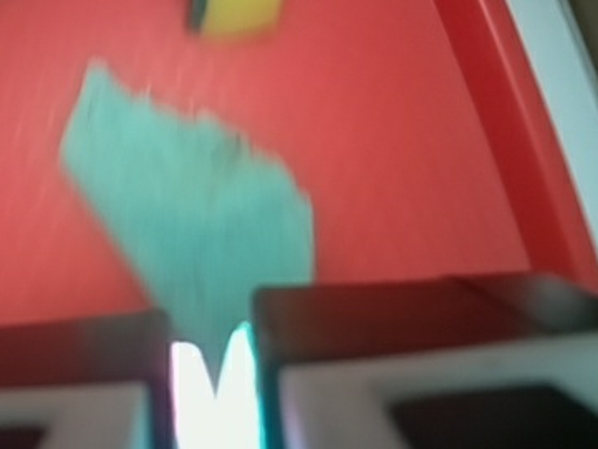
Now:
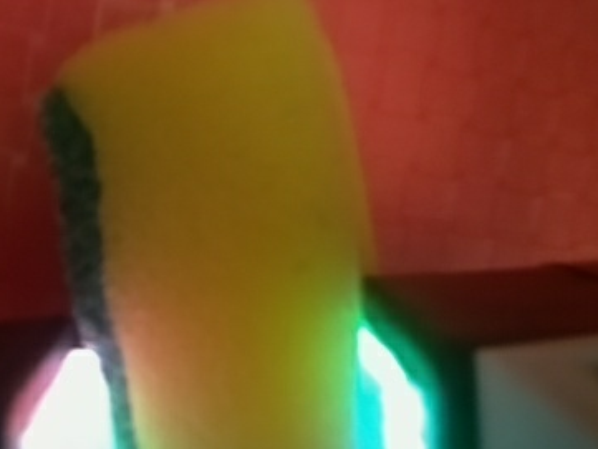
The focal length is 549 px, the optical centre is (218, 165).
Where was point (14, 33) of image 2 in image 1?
out of view
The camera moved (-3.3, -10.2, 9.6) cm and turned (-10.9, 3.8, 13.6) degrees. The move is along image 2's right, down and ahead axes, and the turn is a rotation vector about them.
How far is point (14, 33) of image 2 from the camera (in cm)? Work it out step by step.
Same point in image 1: out of view, so can't triangulate
Depth by eye ~ 7.2 cm
